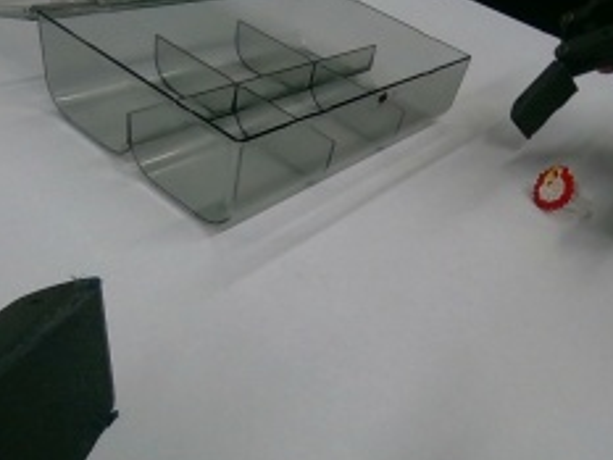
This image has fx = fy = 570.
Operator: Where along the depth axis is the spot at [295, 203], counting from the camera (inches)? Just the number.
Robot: 10.2
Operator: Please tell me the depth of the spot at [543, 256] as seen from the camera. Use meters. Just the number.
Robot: 0.265
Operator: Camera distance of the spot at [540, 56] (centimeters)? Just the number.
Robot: 48.0
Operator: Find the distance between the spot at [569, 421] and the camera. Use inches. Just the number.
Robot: 7.5
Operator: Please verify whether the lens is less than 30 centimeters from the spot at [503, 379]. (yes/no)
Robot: Yes
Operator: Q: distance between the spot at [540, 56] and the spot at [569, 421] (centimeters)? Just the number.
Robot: 37.4
